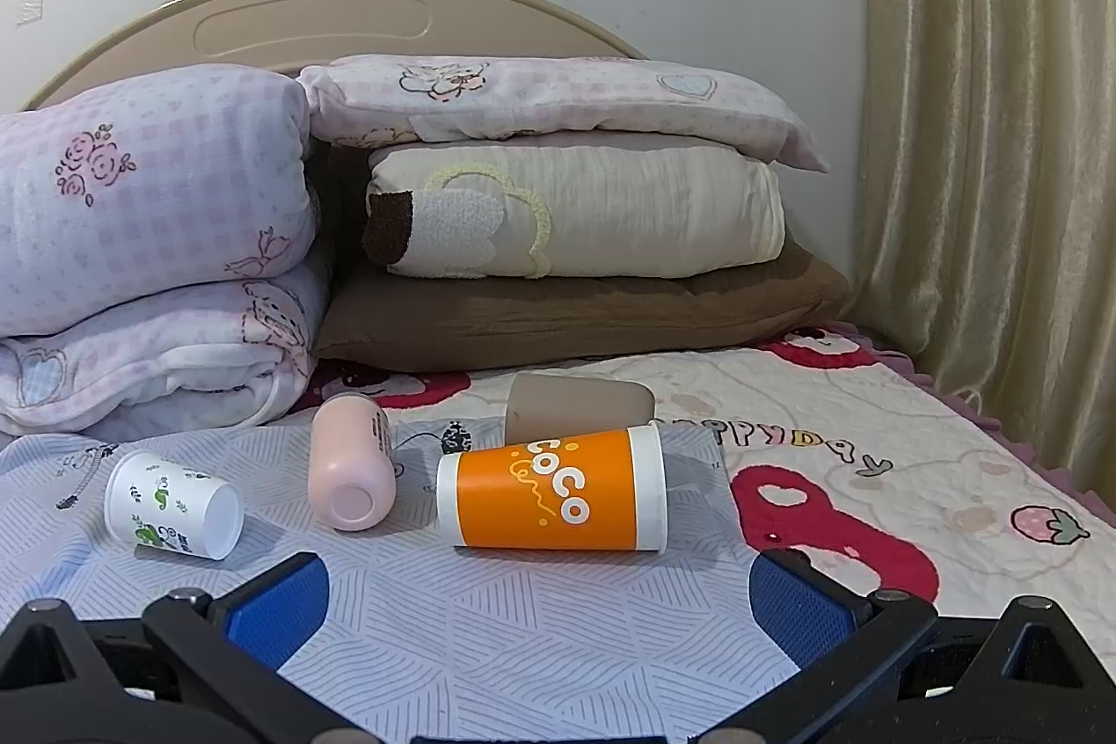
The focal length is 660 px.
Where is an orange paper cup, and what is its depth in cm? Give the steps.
Position in the image: (590, 491)
Opposite edges: (437, 501), (664, 486)
Apparent size = √((664 - 437)² + (501 - 486)²) = 227 px
Actual size ≈ 13.6 cm
Depth = focal length × actual size / apparent size = 660 × 13.6 / 227 = 39.5 cm
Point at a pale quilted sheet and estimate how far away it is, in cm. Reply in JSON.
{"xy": [849, 467], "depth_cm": 55.6}
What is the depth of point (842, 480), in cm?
53.7
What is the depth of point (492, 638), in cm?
34.2
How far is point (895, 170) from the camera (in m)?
1.054
